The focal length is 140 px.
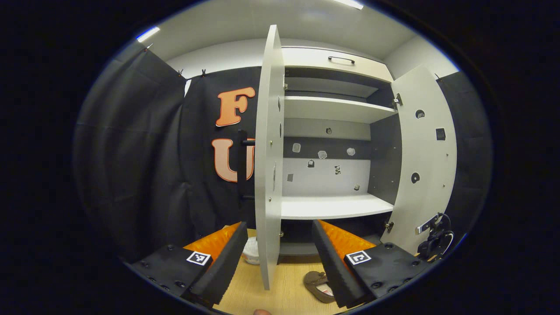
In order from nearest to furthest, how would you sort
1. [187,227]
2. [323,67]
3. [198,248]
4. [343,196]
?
[198,248] → [323,67] → [343,196] → [187,227]

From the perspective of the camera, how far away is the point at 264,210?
180 millimetres

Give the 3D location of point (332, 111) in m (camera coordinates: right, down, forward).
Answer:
(0.221, -0.229, 0.524)

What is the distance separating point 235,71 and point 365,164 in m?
1.142

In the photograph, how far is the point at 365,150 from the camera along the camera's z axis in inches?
25.01

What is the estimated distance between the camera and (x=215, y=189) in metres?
0.879

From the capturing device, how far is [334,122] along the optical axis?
639 mm

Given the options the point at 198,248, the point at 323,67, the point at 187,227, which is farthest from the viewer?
the point at 187,227

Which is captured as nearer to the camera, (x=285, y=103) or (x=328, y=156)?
(x=285, y=103)

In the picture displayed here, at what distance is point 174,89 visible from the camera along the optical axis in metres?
0.713

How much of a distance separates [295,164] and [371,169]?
40.3 centimetres

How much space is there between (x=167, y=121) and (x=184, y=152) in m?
0.292

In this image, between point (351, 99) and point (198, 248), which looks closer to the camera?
point (198, 248)

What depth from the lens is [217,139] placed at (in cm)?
85.5

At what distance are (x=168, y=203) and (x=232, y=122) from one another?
0.770 metres

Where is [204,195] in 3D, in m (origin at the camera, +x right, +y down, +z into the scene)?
(-0.532, 0.286, 0.857)

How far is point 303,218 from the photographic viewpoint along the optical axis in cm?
41.5

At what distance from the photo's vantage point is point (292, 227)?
0.617 metres

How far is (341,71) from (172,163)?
1124mm

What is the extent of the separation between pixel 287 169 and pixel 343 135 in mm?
344

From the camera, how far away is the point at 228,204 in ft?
2.883

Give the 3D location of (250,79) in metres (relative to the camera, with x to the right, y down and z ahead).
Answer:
(-0.213, -0.650, 0.830)

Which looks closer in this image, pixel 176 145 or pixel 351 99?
pixel 351 99
